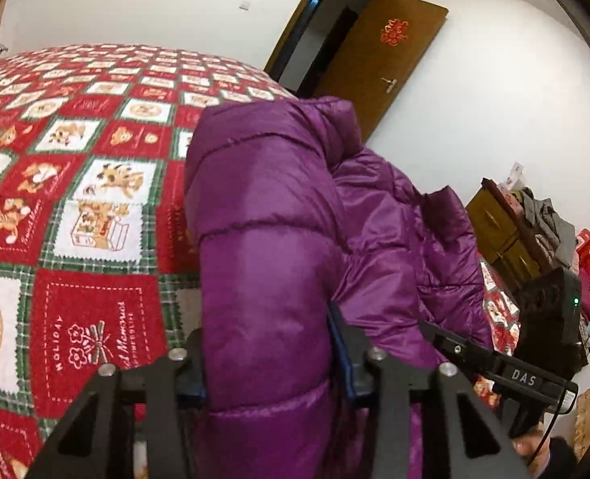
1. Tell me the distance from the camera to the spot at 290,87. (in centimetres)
388.8
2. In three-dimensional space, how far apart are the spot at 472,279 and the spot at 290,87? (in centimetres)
462.6
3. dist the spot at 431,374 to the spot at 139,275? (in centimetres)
17.4
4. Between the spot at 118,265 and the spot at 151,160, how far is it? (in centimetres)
14.3
